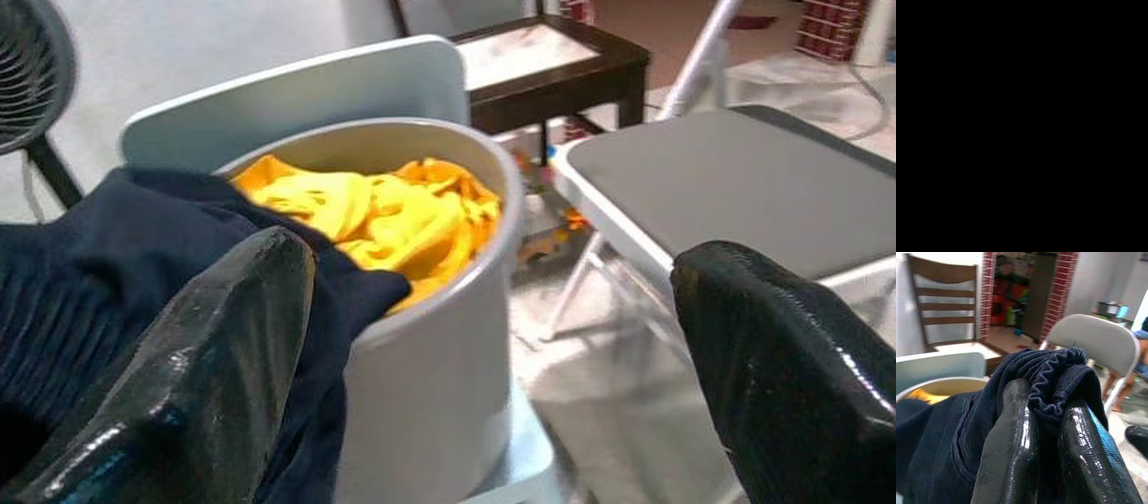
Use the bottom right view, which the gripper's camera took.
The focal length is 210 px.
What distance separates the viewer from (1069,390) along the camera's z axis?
0.242ft

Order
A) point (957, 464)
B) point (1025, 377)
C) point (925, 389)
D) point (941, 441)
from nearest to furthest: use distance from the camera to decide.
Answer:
1. point (1025, 377)
2. point (957, 464)
3. point (941, 441)
4. point (925, 389)

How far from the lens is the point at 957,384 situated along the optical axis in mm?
611

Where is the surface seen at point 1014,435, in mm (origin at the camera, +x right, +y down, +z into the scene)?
(-2, 16, 61)

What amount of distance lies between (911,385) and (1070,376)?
58.9 centimetres

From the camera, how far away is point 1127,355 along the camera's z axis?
2.781 ft

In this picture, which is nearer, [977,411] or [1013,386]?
[1013,386]

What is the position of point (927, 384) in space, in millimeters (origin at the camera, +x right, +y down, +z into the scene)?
(-250, 17, 564)

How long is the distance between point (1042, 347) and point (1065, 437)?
40.59 inches

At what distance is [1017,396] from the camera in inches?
3.01

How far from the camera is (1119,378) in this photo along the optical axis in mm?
863

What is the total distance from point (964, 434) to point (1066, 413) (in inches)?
3.15

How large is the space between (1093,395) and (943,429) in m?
0.12

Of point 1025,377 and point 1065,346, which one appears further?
point 1065,346

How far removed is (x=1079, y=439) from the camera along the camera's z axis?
0.196 feet

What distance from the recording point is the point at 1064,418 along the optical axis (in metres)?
0.07

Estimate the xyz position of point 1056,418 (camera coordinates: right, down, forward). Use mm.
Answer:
(11, 13, 68)

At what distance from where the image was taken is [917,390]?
21.41 inches

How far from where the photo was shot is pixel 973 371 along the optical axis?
0.70 m

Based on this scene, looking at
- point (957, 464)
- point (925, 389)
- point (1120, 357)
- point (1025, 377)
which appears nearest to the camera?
point (1025, 377)

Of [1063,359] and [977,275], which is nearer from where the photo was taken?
[1063,359]

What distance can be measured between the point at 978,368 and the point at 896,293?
0.74m
